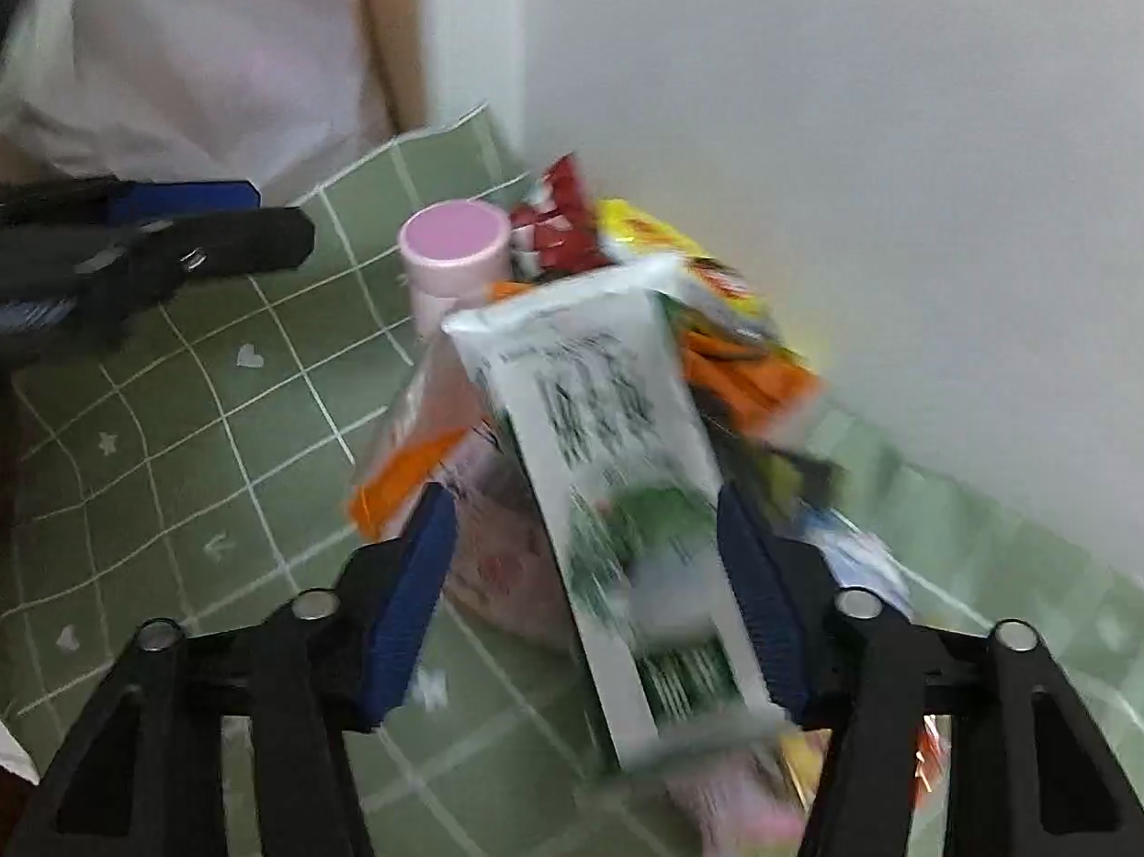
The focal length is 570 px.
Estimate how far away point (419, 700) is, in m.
0.17
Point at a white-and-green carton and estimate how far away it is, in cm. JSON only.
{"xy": [631, 499], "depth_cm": 15.2}
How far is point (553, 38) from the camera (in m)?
0.27
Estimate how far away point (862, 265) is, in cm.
20.1
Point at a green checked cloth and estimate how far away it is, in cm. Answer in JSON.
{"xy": [218, 434], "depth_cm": 23.2}
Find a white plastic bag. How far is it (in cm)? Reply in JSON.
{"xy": [153, 12], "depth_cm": 15.2}
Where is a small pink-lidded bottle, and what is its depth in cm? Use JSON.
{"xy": [452, 255], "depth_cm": 22.9}
